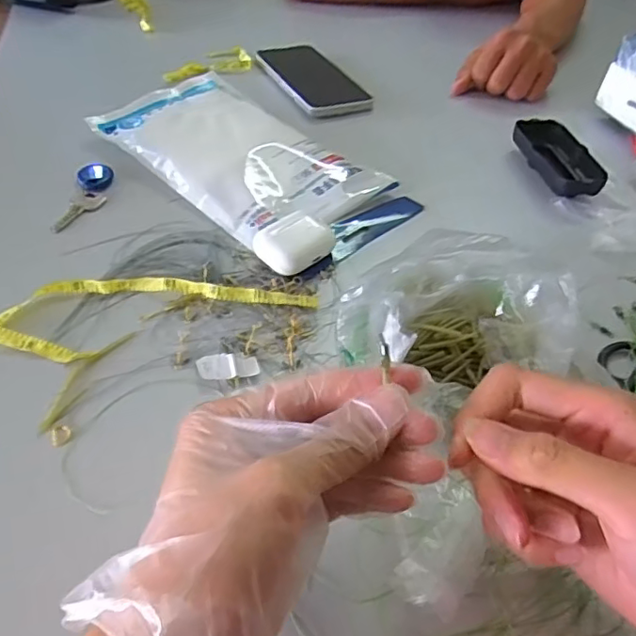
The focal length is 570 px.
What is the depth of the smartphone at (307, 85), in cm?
64.3
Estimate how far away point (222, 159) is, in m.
0.496
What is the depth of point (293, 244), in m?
0.413
